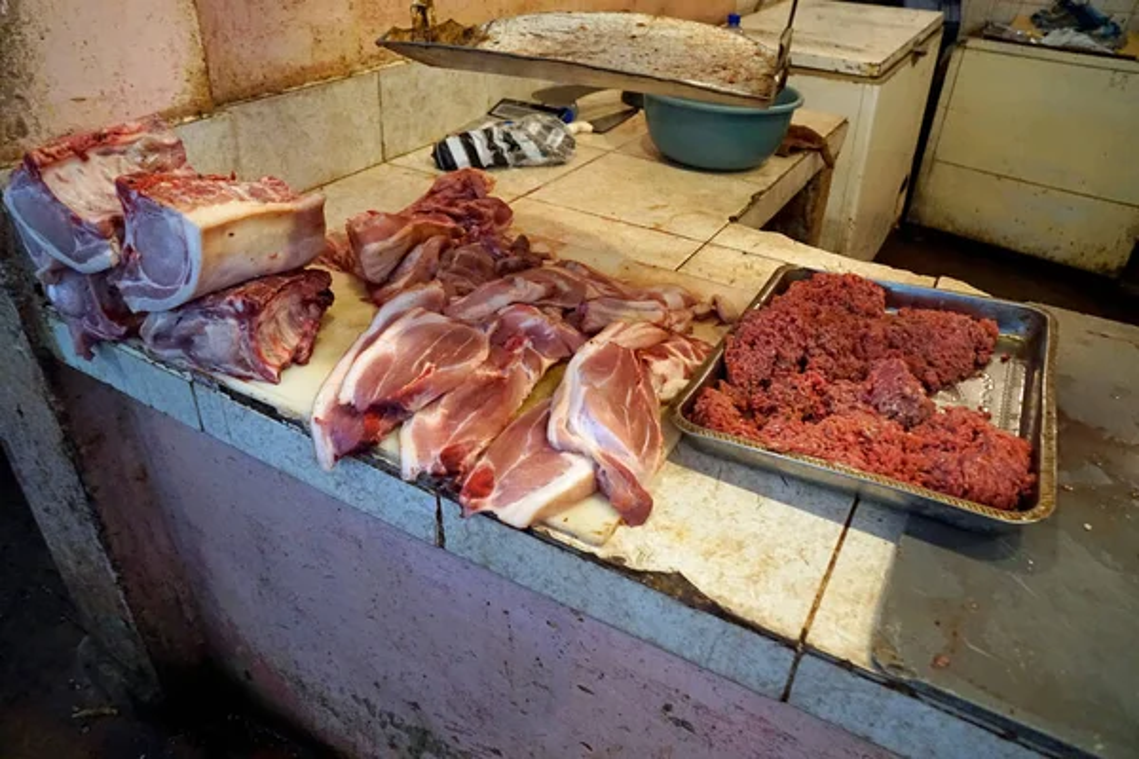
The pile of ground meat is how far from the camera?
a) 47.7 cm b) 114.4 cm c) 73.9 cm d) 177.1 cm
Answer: b)
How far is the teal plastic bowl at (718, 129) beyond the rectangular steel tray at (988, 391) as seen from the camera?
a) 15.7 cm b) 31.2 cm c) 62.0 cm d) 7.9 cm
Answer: c)
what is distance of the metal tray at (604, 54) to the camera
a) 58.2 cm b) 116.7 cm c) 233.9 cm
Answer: b)
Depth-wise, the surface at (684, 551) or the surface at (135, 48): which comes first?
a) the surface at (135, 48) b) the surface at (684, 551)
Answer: b)
